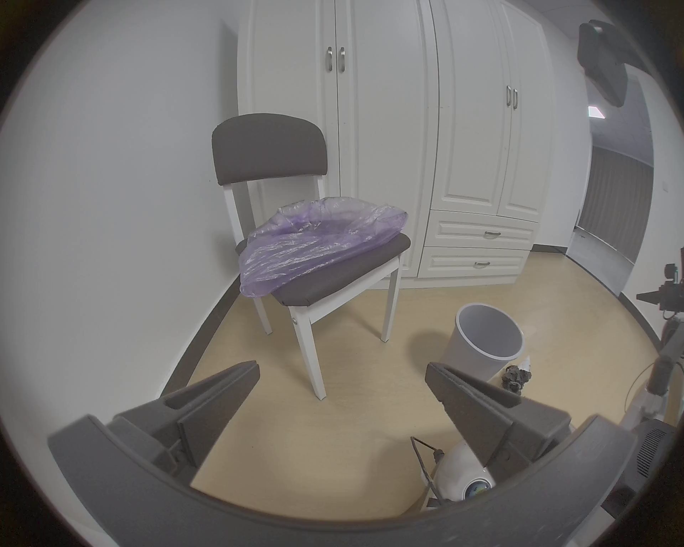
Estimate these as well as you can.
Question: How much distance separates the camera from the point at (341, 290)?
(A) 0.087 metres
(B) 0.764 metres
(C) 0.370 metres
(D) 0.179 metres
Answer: (C) 0.370 metres

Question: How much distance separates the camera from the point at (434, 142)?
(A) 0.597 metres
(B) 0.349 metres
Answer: (A) 0.597 metres

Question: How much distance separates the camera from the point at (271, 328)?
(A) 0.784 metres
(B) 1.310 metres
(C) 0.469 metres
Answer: (A) 0.784 metres

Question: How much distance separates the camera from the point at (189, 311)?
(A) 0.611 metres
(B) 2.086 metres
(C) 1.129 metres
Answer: (A) 0.611 metres

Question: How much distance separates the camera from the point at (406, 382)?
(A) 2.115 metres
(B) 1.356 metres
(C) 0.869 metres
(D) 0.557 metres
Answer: (D) 0.557 metres

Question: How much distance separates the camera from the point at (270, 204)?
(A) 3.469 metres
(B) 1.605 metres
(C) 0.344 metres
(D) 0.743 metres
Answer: (D) 0.743 metres

